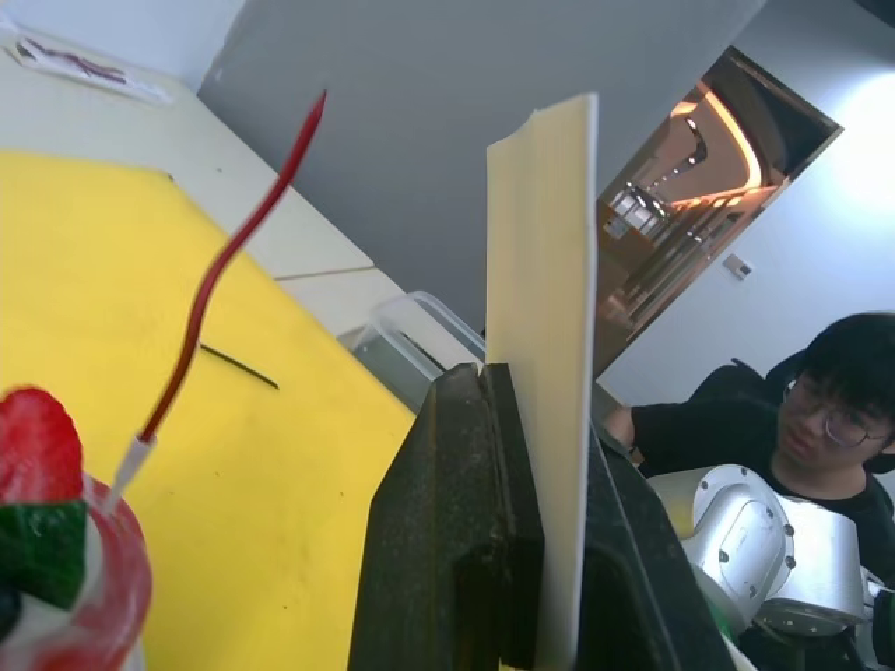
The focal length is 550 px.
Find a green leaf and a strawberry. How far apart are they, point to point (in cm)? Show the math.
Green leaf: at (42, 537), depth ≈ 10.9 cm
Strawberry: at (38, 436), depth ≈ 12.4 cm
Offset across the image ≈ 2.1 cm
Depth offset = 12.4 − 10.9 = 1.5 cm
Distance = √(offset across the image² + depth offset²) = √(2.1² + 1.5²) = 2.6 cm
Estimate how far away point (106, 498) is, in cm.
14.2
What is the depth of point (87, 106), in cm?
52.2
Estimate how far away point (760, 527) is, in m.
0.23
